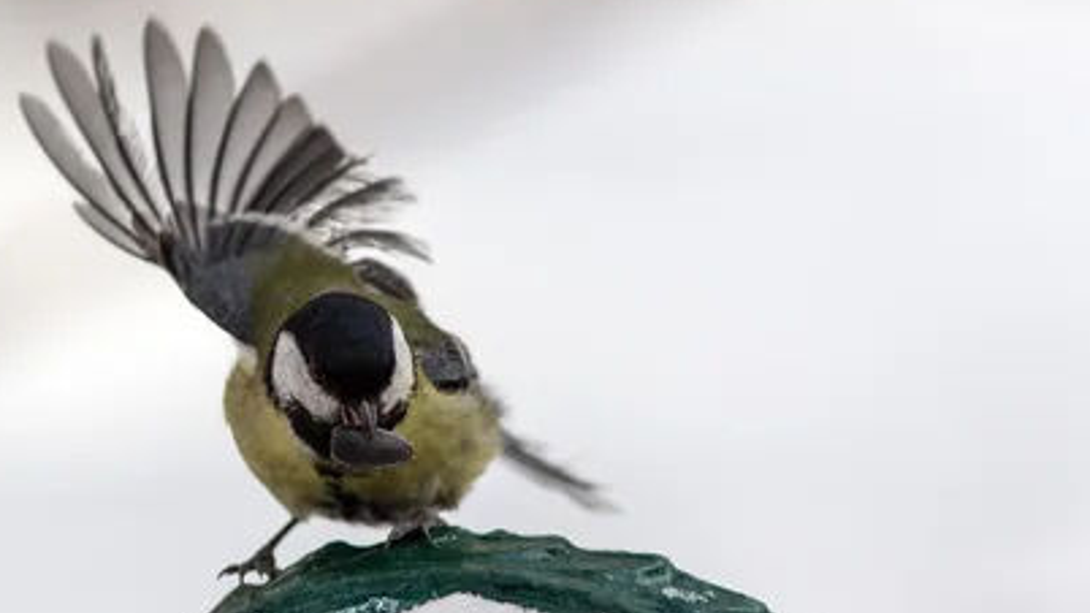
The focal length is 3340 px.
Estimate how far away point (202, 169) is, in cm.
71.3
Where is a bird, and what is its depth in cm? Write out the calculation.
Position in the image: (286, 288)
Edges: (96, 39), (454, 505)
Span in the image = √((454 − 96)² + (505 − 39)²) = 588 px
Physical span ≈ 12.3 cm
Distance from the camera = focal length × physical span / span in the image = 3340 × 12.3 / 588 = 69.9 cm
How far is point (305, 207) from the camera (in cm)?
72.2
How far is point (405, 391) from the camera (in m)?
0.63
